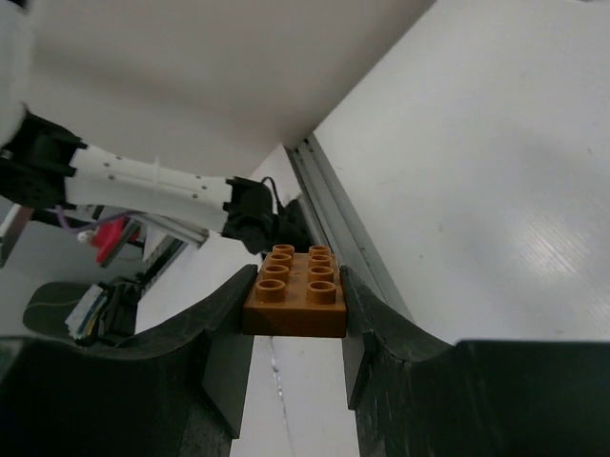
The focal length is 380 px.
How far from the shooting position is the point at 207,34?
0.64 m

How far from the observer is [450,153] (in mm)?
477

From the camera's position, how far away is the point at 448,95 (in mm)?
523

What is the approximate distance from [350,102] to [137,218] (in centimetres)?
50.8

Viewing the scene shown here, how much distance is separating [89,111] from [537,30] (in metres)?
0.72

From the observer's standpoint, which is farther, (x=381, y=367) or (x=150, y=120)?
(x=150, y=120)

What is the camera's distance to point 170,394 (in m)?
0.06

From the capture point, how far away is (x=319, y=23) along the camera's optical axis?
0.68 meters

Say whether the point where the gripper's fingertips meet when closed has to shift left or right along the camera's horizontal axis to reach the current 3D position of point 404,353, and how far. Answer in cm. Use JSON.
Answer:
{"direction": "right", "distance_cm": 2.2}

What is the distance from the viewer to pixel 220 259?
78.4 centimetres

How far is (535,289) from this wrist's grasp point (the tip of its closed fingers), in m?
0.28

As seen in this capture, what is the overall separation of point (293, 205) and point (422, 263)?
0.967ft

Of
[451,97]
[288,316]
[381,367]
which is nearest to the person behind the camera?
[381,367]

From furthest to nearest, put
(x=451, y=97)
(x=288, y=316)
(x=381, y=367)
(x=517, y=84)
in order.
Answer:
(x=451, y=97), (x=517, y=84), (x=288, y=316), (x=381, y=367)

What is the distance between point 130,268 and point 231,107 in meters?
2.28

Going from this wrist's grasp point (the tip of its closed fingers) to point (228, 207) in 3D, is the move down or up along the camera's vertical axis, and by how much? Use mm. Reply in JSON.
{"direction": "up", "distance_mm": 44}

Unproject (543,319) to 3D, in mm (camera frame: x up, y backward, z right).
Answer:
(-81, -322, 200)

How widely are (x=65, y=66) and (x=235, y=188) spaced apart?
15.35 inches

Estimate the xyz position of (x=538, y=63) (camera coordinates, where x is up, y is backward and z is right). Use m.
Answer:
(0.194, -0.441, 0.268)

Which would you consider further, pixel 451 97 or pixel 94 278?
pixel 94 278

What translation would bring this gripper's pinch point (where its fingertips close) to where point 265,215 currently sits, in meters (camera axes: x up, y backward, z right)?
(0.033, -0.367, -0.060)

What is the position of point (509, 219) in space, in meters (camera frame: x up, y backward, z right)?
(0.007, -0.383, 0.202)

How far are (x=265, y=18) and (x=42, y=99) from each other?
41.2 cm

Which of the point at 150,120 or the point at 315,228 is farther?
the point at 150,120

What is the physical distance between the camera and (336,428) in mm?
414

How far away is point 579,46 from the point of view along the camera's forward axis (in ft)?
1.35

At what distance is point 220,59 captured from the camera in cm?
67.4
